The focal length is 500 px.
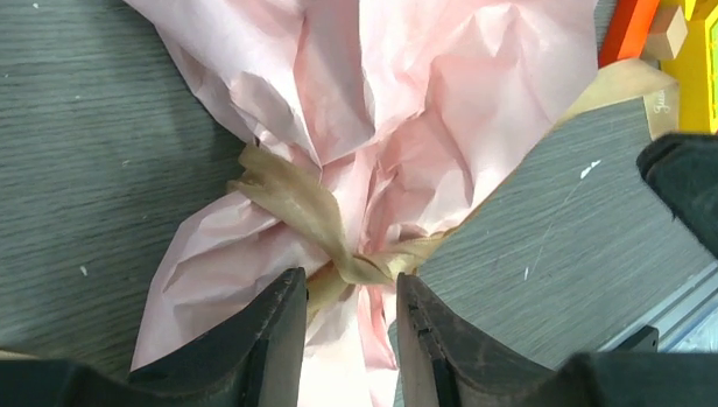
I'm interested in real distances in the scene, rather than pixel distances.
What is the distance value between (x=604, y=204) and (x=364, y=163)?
0.271 meters

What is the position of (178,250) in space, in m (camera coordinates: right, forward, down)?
(-0.050, 0.138, 0.013)

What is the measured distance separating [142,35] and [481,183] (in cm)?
11.9

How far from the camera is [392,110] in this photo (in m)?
0.151

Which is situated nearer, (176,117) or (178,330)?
(178,330)

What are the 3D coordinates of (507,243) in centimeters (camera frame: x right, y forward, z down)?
(8.9, 30.1, 2.4)

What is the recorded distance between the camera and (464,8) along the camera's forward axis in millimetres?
162

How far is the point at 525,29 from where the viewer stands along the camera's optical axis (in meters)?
0.171

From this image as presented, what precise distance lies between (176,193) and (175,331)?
55 mm

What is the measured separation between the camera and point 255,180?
0.155 metres

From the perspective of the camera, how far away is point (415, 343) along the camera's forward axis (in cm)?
9.5

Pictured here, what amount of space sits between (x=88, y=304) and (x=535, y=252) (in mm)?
256

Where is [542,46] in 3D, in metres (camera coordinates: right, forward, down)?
(0.062, 0.173, -0.053)

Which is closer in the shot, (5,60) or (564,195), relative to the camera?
(5,60)

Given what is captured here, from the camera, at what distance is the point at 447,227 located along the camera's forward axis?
0.172m

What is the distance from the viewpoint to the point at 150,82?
0.163 m

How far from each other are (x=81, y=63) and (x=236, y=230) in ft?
0.226

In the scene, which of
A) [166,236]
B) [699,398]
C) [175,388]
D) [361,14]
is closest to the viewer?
[699,398]

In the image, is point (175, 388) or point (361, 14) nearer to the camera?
point (175, 388)

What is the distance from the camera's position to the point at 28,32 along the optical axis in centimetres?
14.1

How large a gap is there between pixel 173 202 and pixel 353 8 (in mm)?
90

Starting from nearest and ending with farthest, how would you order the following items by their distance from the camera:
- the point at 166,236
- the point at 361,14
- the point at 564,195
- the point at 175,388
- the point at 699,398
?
the point at 699,398 < the point at 175,388 < the point at 361,14 < the point at 166,236 < the point at 564,195

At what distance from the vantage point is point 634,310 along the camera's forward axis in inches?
17.10
